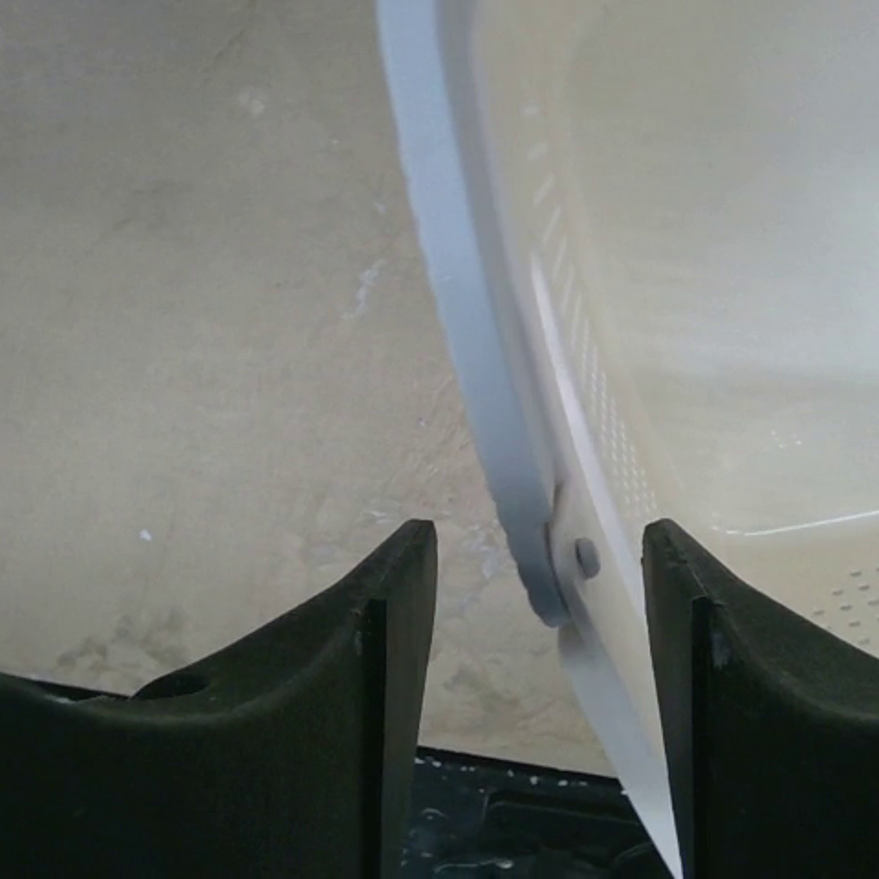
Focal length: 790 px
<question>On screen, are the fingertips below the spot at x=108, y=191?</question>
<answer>yes</answer>
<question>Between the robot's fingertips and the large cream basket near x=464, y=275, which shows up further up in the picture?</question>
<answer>the large cream basket near x=464, y=275</answer>
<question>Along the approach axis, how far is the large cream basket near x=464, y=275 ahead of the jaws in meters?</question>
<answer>about 0.012 metres</answer>
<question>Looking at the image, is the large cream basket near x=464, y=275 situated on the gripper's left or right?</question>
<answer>left</answer>
